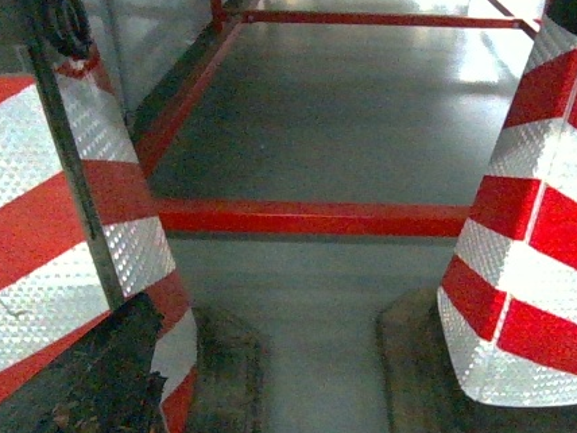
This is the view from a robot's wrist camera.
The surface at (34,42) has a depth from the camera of 38.8cm.
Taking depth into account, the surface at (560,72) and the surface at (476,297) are 26.6cm apart.
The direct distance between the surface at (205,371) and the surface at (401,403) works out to 25.4cm.
